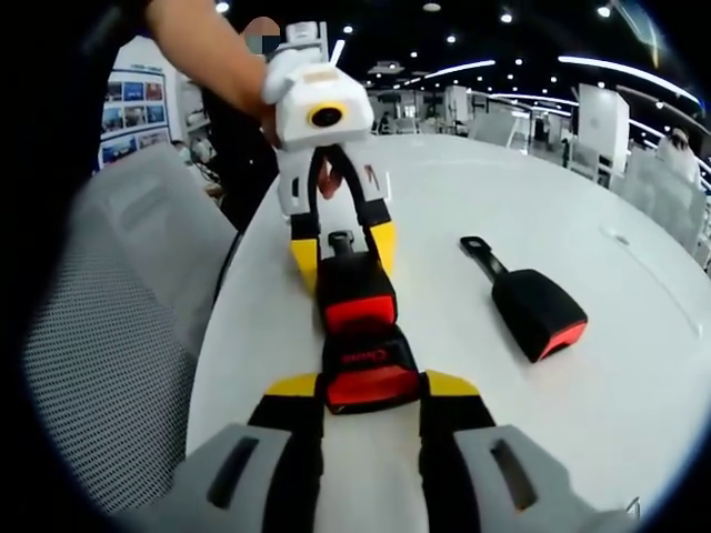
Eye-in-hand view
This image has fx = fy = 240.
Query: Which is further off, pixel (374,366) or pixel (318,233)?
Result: pixel (318,233)
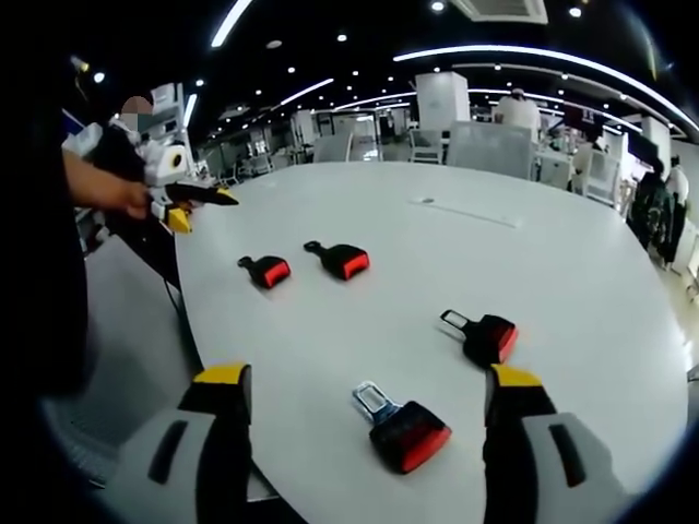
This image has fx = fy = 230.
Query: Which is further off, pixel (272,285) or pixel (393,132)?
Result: pixel (393,132)
